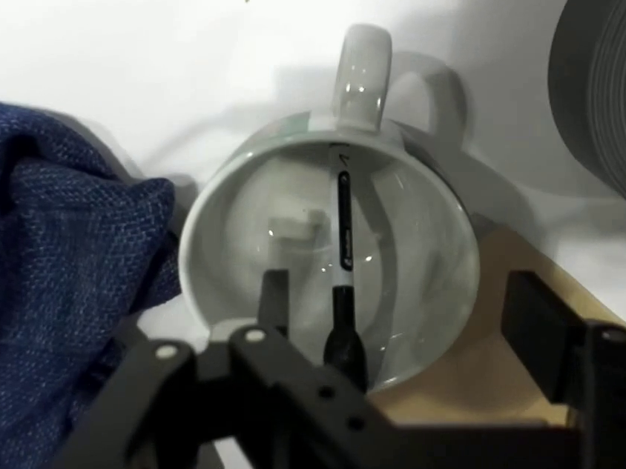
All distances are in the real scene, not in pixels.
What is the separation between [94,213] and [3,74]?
9.3 cm

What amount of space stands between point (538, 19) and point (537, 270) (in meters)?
0.132

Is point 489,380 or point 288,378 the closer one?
point 288,378

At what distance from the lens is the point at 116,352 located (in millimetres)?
303

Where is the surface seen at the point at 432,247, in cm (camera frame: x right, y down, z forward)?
(5.8, 0.6, 26.4)

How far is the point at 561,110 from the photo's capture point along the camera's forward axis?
0.852ft

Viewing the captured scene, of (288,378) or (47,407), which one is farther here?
(47,407)

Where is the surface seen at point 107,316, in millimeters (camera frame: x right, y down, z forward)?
(-101, 40, 264)

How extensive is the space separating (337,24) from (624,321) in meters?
0.229

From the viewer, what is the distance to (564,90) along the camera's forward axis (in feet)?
0.824

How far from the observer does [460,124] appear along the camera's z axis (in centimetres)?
27.7

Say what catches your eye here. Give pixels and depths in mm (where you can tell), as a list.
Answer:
- handle [363,75]: 205 mm
- pen [341,256]

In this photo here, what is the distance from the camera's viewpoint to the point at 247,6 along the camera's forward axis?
0.256m

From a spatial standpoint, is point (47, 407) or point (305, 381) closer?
point (305, 381)

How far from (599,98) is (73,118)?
0.247m

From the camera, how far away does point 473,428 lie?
9.6 centimetres

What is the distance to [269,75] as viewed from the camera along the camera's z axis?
26.9 centimetres

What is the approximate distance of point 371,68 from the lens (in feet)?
0.677
